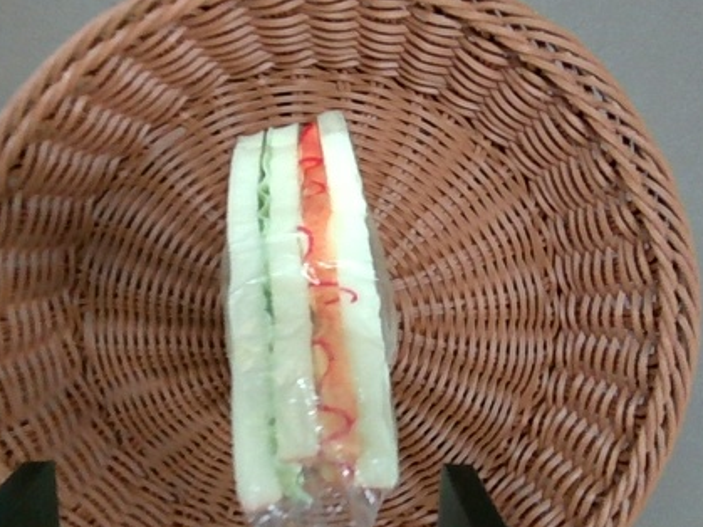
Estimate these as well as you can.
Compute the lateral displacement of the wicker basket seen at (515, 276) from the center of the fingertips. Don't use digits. eleven centimetres to the right
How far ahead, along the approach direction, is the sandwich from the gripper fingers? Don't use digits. four centimetres
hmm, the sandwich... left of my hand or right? right
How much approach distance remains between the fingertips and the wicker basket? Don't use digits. thirteen centimetres
